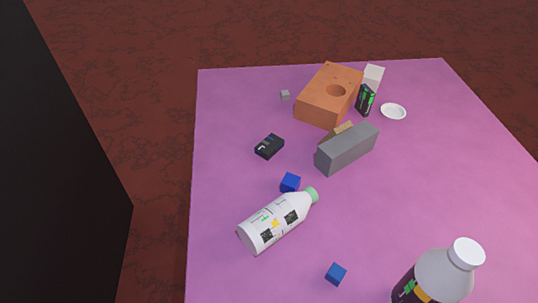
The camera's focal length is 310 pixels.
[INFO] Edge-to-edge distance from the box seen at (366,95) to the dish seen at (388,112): 3.2 cm
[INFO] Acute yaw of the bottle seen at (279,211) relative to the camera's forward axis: 50 degrees
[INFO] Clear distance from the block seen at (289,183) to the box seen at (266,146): 6.0 cm
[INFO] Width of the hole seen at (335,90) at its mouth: 4.6 cm
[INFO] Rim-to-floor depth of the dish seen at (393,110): 0.7 cm
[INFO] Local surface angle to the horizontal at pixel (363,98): 90 degrees
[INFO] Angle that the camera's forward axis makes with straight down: 43 degrees
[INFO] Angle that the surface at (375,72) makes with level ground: 0 degrees
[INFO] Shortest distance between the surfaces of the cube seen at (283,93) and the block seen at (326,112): 3.7 cm
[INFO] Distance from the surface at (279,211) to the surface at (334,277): 12.4 cm
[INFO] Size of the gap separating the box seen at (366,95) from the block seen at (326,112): 1.0 cm
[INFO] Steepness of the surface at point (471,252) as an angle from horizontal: 0 degrees
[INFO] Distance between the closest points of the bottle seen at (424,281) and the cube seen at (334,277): 6.7 cm
